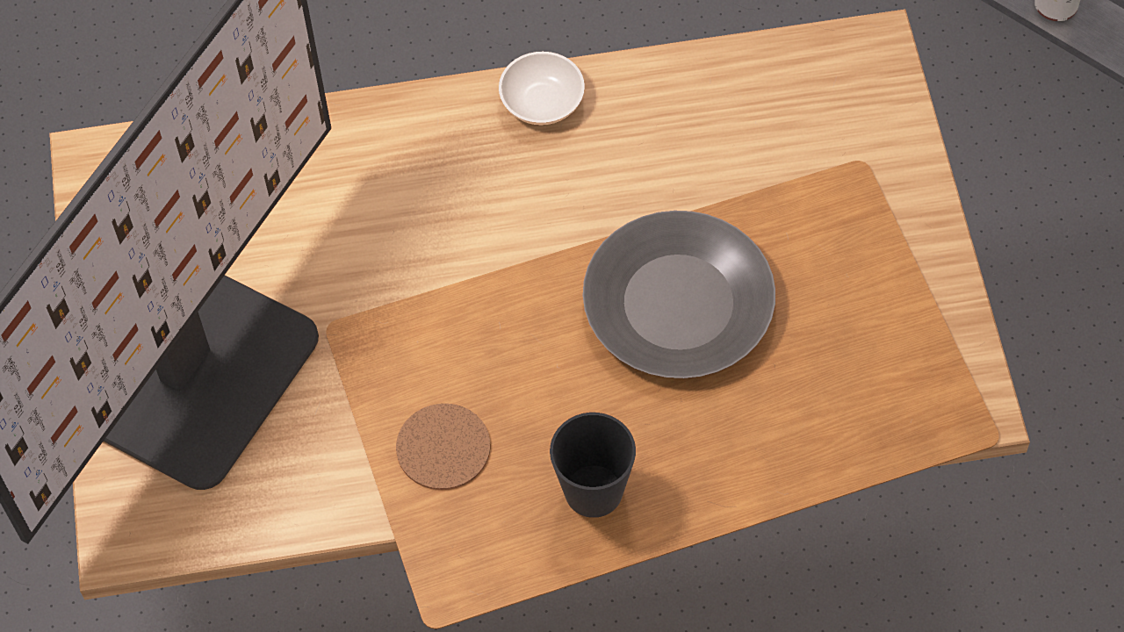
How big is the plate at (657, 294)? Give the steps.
Actual size: about 19.7 cm
Endpoints: (583, 294), (774, 294)
Apparent size = 774 - 583 = 191 px
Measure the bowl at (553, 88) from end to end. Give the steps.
Actual size: about 9.2 cm
Endpoints: (499, 88), (583, 88)
Apparent size = 583 - 499 = 84 px
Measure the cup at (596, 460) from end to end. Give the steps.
Actual size: about 10.0 cm
Endpoints: (578, 414), (615, 508)
Apparent size = sqrt((615 - 578)^2 + (508 - 414)^2) = 101 px
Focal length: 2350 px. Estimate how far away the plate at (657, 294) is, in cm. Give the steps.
Distance = focal length * actual size / apparent size = 2350 * 19.7 / 191 = 242.4 cm
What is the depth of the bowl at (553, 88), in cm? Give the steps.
Distance = focal length * actual size / apparent size = 2350 * 9.2 / 84 = 257.4 cm
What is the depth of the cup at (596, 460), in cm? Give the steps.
Distance = focal length * actual size / apparent size = 2350 * 10.0 / 101 = 232.7 cm
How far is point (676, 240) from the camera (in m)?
2.474
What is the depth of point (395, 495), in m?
2.349
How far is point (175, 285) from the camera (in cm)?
225.2
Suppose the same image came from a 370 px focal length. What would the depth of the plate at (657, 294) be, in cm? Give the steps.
Distance = focal length * actual size / apparent size = 370 * 19.7 / 191 = 38.2 cm
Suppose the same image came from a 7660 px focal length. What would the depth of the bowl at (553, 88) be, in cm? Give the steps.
Distance = focal length * actual size / apparent size = 7660 * 9.2 / 84 = 839.0 cm
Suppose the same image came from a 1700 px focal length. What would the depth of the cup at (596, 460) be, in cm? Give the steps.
Distance = focal length * actual size / apparent size = 1700 * 10.0 / 101 = 168.3 cm
